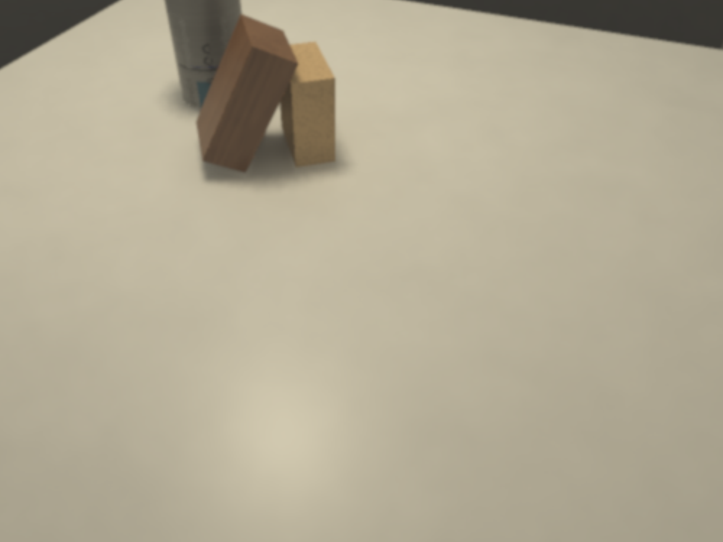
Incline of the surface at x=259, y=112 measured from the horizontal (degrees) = 90
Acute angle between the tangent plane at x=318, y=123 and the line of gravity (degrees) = 0
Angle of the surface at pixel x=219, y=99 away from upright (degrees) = 28
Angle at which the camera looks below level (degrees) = 45
